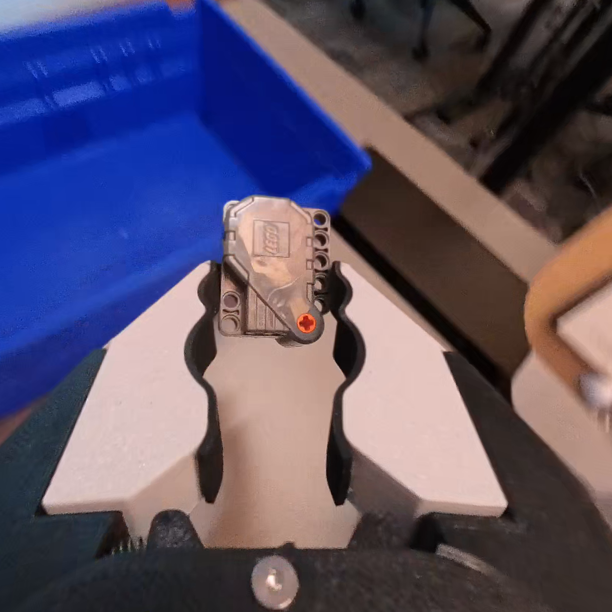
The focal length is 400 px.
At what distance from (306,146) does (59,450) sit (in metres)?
0.285

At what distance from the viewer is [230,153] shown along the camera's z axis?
38.2 cm

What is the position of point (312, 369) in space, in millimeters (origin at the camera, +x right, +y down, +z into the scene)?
(1, 48, 308)

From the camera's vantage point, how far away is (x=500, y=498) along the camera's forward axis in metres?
0.066

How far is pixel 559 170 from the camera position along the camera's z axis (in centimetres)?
168.9

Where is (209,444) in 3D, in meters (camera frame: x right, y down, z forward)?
(-0.018, 0.025, 0.070)

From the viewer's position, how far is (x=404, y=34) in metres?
1.890

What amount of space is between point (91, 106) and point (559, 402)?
1.483 feet

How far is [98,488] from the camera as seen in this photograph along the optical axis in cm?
6.1

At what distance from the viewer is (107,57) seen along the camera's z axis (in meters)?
0.304

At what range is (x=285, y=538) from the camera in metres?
0.254

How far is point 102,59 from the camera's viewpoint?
30.2cm

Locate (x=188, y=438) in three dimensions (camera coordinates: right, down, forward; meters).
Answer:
(-0.022, 0.024, 0.070)

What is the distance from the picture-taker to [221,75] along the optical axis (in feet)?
1.122
